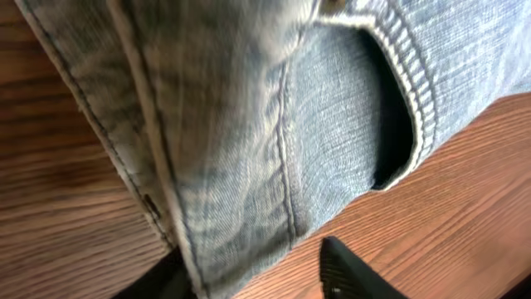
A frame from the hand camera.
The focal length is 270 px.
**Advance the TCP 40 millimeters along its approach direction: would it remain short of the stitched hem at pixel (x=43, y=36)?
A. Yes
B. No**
B

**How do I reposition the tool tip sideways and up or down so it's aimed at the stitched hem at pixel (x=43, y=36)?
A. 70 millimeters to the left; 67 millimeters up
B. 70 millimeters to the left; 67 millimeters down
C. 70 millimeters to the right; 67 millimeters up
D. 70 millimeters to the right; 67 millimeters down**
A

